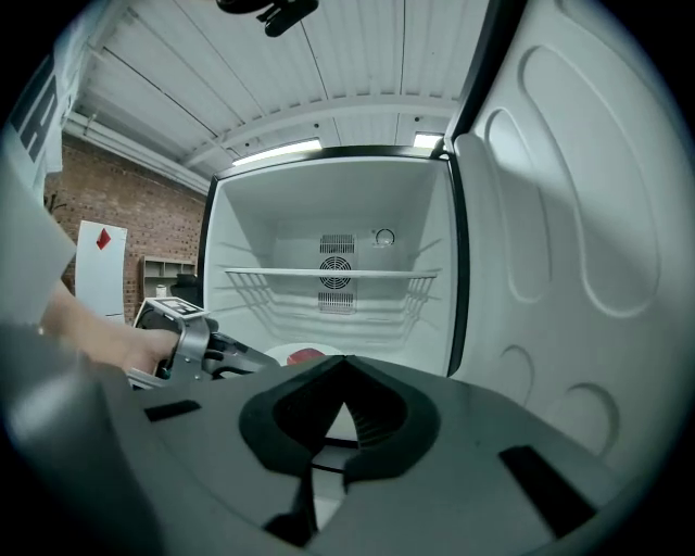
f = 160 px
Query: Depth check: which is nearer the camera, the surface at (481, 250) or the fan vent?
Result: surface at (481, 250)
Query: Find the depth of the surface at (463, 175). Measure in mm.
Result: 125
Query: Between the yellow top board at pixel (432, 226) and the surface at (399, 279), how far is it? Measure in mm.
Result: no yellow top board in this image
